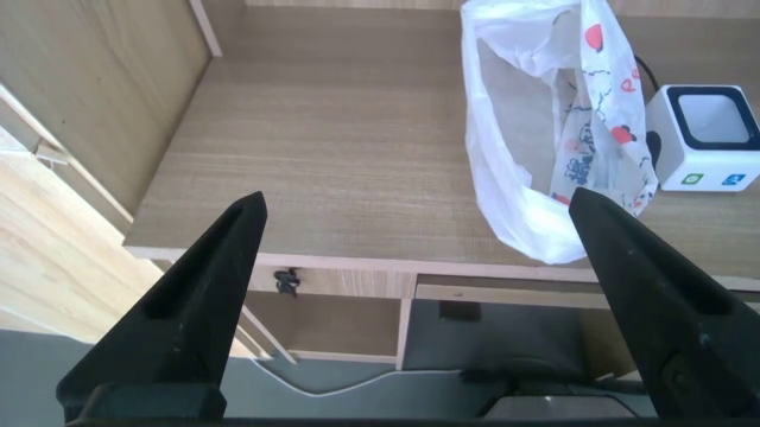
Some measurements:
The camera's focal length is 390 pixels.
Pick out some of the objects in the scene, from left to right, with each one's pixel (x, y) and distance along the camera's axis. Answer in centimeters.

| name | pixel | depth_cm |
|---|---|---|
| white plastic bag | [556, 106] | 52.3 |
| white cube device | [709, 136] | 42.9 |

